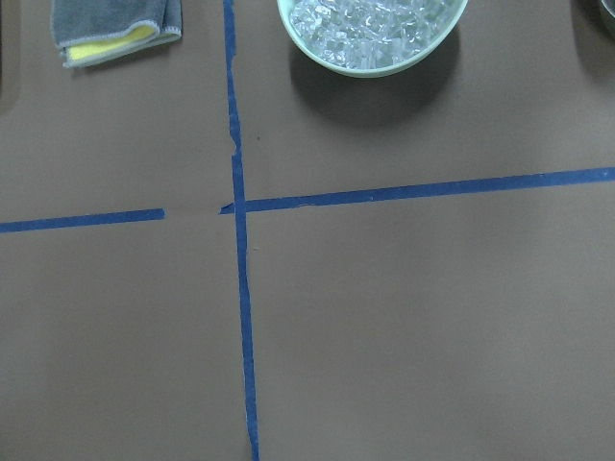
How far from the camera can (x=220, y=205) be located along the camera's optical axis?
387mm

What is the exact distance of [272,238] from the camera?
0.376m

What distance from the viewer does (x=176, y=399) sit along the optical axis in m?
0.394

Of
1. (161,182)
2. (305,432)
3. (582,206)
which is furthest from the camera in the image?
(161,182)

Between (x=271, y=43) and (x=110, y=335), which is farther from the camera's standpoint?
(x=110, y=335)

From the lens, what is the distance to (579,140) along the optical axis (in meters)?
0.326

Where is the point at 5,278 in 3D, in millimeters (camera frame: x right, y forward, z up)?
(-298, 435, -48)

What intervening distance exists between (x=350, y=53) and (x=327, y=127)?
0.062 metres

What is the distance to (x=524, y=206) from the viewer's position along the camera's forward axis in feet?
1.096

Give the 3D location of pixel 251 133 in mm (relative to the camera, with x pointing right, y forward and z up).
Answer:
(-49, 381, 82)

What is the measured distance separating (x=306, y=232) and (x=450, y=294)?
124 mm

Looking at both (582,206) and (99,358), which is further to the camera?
(99,358)

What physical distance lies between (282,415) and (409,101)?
10.97 inches

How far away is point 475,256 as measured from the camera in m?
0.341

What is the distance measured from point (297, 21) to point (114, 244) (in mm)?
252

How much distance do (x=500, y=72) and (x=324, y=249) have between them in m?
0.192

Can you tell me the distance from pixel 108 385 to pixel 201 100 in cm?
27.4

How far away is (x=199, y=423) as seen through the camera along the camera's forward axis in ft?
1.277

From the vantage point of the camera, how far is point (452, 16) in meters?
0.299

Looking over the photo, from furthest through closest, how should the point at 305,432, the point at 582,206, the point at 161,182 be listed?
1. the point at 161,182
2. the point at 305,432
3. the point at 582,206

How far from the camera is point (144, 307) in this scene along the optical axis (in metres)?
0.402

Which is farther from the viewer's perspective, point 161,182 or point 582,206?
point 161,182

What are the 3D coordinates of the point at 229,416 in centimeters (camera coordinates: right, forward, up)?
(-6.9, 38.3, -16.2)
